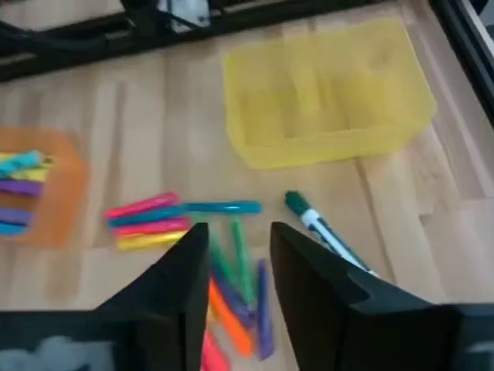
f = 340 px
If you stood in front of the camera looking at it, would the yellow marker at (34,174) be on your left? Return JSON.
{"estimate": "no"}
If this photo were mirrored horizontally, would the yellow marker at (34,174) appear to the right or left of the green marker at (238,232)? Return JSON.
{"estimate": "right"}
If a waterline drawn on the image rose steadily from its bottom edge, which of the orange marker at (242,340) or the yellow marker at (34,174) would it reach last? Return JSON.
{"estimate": "the yellow marker"}
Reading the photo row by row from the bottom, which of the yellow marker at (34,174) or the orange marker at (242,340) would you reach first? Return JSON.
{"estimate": "the orange marker"}
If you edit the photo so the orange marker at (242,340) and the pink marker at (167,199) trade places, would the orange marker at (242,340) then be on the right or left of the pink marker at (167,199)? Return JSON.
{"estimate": "left"}
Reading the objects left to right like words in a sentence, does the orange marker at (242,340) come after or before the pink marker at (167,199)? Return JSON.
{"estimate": "after"}
